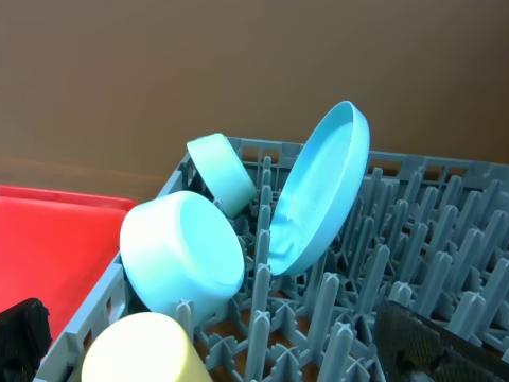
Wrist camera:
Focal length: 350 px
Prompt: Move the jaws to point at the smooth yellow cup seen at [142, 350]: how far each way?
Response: The planar move that aligns the end effector with the smooth yellow cup seen at [142, 350] is 3.6 cm left and 7.9 cm down.

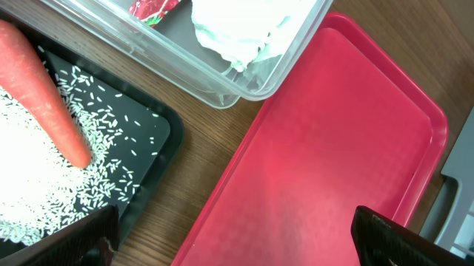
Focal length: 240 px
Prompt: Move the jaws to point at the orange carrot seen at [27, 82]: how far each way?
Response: The planar move that aligns the end effector with the orange carrot seen at [27, 82] is 16.5 cm left and 2.6 cm up.

